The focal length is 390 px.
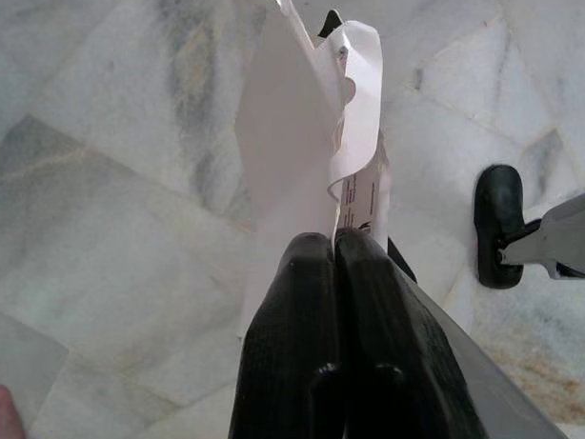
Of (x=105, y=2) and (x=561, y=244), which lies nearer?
(x=561, y=244)

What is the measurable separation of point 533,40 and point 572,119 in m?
0.14

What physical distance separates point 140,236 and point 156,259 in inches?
1.84

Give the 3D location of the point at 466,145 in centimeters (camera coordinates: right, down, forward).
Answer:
(27.5, -11.8, 60.3)

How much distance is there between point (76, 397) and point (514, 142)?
0.86m

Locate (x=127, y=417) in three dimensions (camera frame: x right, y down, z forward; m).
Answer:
(-0.296, 0.355, 0.696)

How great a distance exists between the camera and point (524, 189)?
1.991ft

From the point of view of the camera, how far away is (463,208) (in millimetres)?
612

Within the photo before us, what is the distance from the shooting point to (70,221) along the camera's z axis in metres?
0.66

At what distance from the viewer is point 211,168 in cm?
63.4

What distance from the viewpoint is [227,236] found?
2.114 feet

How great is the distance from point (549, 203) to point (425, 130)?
23.0cm

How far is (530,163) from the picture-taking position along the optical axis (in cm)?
60.3

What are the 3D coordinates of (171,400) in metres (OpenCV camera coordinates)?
(-0.215, 0.320, 0.687)

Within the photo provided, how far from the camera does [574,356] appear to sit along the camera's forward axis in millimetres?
625

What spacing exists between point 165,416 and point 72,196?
417 mm

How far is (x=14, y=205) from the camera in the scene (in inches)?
25.98

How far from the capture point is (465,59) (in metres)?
0.59

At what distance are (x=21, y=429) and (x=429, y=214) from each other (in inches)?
31.92

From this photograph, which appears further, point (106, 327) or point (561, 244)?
point (106, 327)
